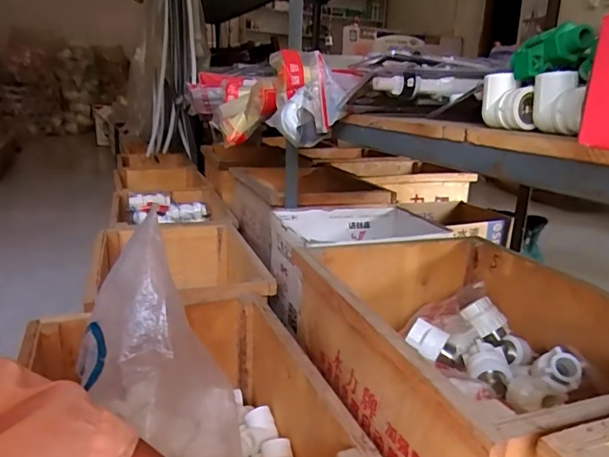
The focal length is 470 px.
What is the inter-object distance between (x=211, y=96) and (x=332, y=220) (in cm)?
50.2

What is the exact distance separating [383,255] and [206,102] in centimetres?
75.0

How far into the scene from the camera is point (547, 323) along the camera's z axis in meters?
0.68

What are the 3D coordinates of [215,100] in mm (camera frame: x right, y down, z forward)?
(-235, -339, 1233)

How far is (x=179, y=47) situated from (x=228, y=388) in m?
1.58

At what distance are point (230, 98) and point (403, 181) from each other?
0.59 m

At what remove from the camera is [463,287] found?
81.4cm

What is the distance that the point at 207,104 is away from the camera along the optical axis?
4.165 ft

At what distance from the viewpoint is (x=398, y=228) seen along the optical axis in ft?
3.41

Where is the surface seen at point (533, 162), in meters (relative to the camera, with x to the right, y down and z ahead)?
(0.201, -0.058, 0.408)

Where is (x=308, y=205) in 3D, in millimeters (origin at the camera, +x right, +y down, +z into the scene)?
(9, -51, 1017)

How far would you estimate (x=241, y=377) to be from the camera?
0.82 metres

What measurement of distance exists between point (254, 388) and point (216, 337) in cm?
11.3

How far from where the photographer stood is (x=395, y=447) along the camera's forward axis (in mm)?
456

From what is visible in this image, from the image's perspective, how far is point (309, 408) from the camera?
57.2 centimetres

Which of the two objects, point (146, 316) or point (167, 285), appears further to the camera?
point (167, 285)

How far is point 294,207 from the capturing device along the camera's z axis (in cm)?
99.1

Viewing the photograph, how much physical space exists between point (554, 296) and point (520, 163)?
1.088 ft

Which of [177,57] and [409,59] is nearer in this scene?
[409,59]

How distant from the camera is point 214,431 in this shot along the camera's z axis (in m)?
0.60

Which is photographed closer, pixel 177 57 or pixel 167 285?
pixel 167 285

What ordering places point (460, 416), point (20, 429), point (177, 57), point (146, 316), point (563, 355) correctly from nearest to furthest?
point (20, 429) → point (460, 416) → point (146, 316) → point (563, 355) → point (177, 57)

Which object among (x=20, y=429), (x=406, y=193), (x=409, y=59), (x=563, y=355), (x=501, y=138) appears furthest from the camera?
(x=406, y=193)
